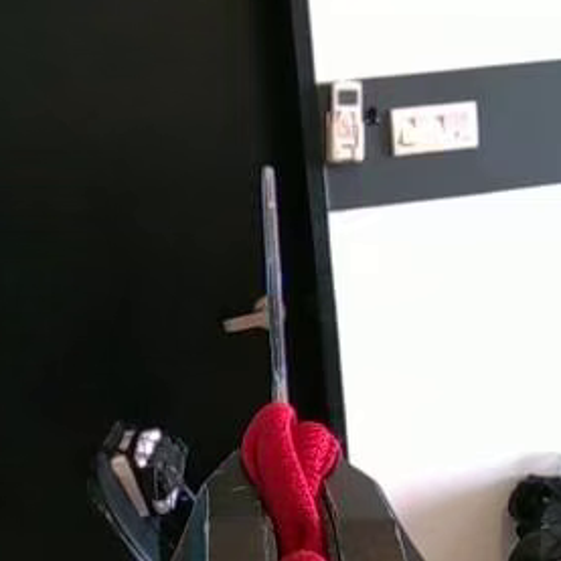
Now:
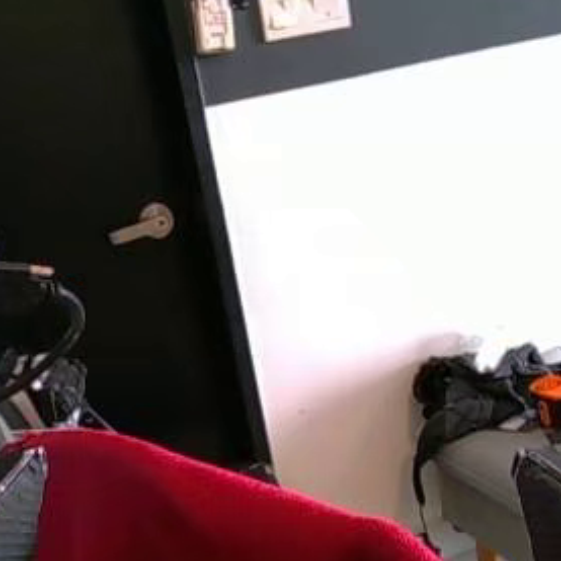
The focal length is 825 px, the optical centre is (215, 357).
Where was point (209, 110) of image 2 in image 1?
[332, 215]
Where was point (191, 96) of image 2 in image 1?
[316, 200]
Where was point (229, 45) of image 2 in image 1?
[358, 157]
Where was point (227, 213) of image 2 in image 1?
[339, 313]
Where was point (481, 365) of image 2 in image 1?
out of view
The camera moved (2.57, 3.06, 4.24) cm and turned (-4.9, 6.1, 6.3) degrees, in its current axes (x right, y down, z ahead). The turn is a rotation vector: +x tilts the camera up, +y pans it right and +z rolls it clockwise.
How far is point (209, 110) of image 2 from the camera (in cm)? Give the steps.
Same point in image 1: (332, 215)
Lens distortion: small
Without the rotation = (332, 215) rotated by (4.9, -6.1, -6.3) degrees = (225, 135)
Parallax in y = 135 − 110 = 25 px
Pixels from centre = 135 − 357 = -222 px
Depth = (focal length × move down − pixels from centre × move ahead) ÷ parallax = (825 × 3.06 − (-222) × 4.24) ÷ 25 = (2524.5 − (-941.28)) ÷ 25 = 3465.78 ÷ 25 = 138.6 cm
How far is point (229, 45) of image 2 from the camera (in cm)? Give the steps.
Same point in image 1: (358, 157)
Lens distortion: small
Without the rotation = (358, 157) rotated by (4.9, -6.1, -6.3) degrees = (245, 73)
Parallax in y = 73 − 45 = 28 px
Pixels from centre = 73 − 357 = -284 px
Depth = (focal length × move down − pixels from centre × move ahead) ÷ parallax = (825 × 3.06 − (-284) × 4.24) ÷ 28 = (2524.5 − (-1204.16)) ÷ 28 = 3728.66 ÷ 28 = 133.2 cm
